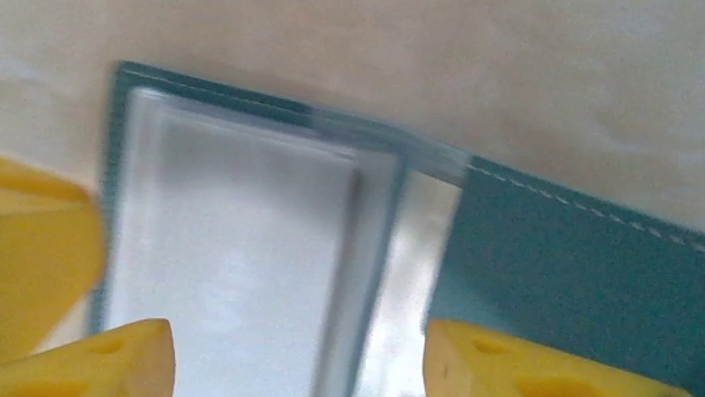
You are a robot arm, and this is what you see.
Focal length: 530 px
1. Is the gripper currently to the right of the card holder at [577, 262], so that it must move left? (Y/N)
N
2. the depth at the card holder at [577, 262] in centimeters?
around 11.3 centimetres
